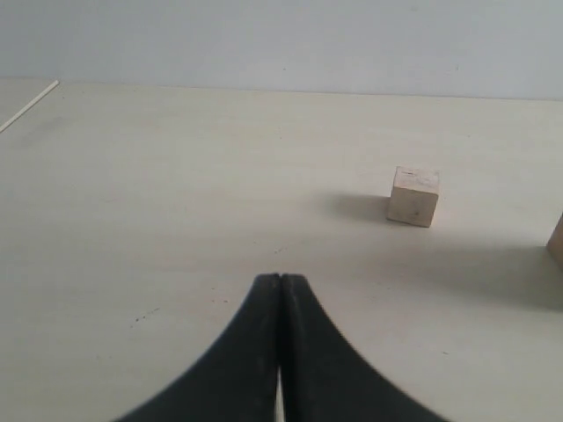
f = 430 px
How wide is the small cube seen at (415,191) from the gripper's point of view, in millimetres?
40 millimetres
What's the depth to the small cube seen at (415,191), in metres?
0.392 metres
